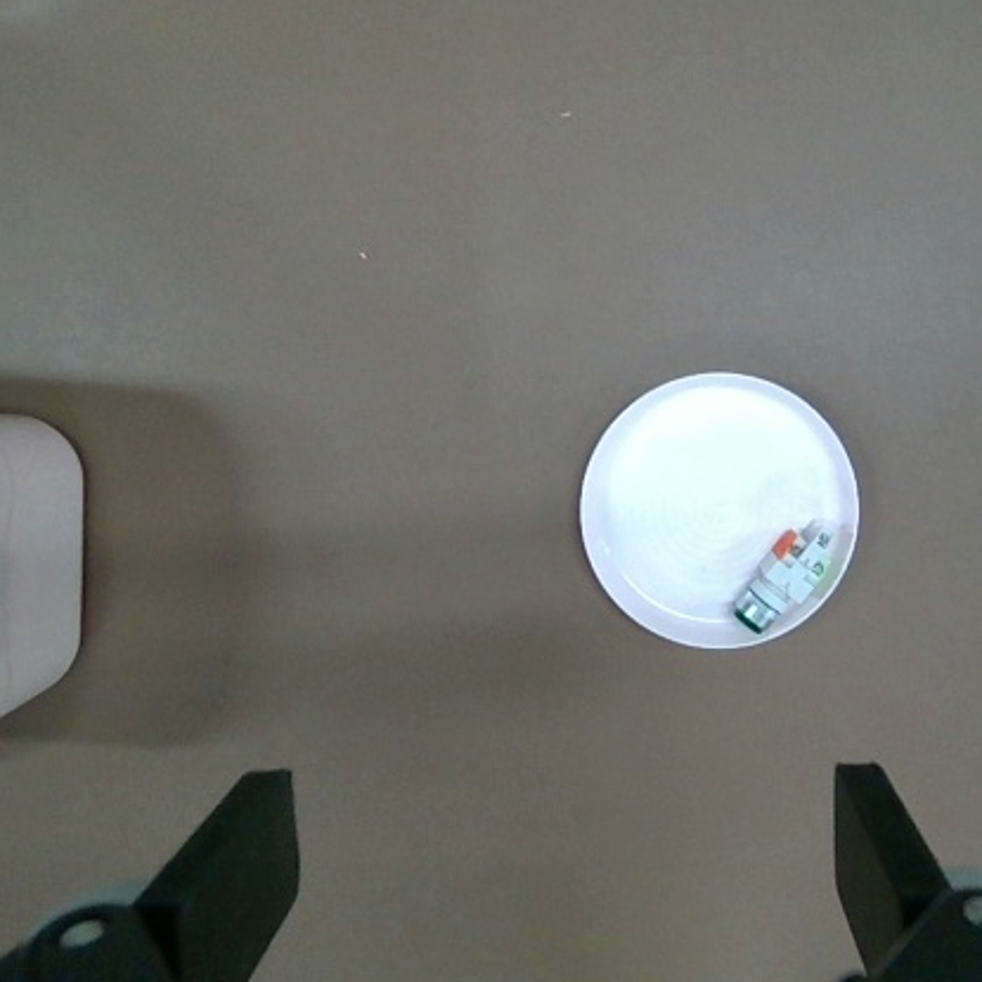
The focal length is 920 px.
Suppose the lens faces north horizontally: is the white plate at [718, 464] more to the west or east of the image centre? East.
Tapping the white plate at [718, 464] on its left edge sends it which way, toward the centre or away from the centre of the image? Away from the centre.
